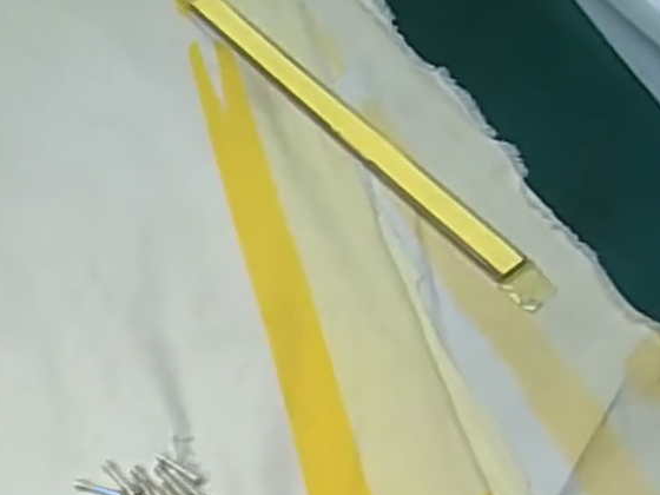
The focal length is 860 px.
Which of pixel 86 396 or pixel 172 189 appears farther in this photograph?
pixel 172 189

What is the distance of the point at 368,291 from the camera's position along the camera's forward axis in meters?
0.282

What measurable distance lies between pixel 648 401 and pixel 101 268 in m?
0.182

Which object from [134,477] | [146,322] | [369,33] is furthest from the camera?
[369,33]

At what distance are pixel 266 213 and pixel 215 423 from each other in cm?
7.7

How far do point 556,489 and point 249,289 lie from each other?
114 millimetres

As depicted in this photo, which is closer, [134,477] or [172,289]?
[134,477]

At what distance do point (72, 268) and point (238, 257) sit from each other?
0.186 ft

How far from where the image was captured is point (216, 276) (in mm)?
289

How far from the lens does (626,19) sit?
34.8cm

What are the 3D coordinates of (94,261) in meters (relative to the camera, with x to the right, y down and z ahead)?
(-0.081, 0.005, 0.295)

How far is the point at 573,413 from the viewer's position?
25.7 cm

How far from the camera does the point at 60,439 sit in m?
0.260

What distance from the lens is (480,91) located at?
0.333 metres

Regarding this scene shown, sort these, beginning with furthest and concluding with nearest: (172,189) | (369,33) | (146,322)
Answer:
(369,33) → (172,189) → (146,322)

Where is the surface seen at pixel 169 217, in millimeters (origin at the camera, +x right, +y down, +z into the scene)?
(-57, -11, 303)

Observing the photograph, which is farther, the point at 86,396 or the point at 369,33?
the point at 369,33

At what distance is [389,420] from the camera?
0.848ft

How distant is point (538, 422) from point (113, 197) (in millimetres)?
166

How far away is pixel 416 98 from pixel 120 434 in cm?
16.7

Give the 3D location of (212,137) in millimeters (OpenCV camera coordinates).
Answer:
(-44, -42, 323)

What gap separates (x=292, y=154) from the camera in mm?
316

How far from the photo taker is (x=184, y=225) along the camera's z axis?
0.302 meters
